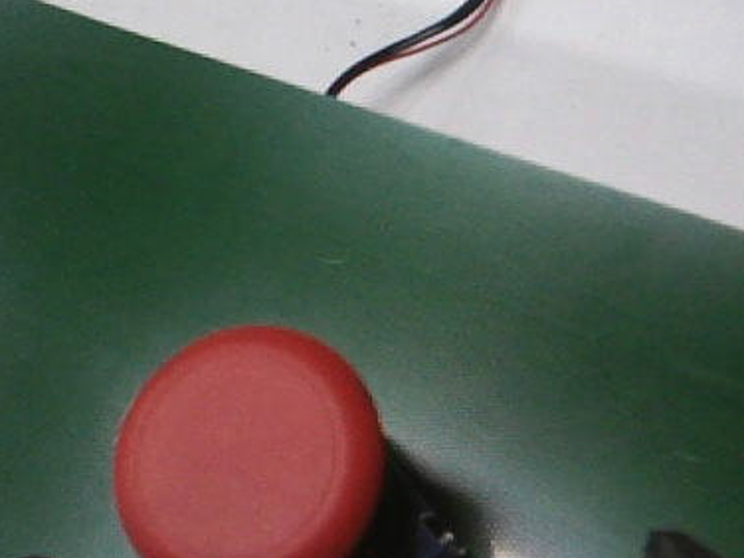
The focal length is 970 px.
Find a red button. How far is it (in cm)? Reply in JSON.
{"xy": [252, 452], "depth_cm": 12.1}
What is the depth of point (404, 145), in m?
0.222
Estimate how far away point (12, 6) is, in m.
0.261
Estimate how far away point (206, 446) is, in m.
0.123
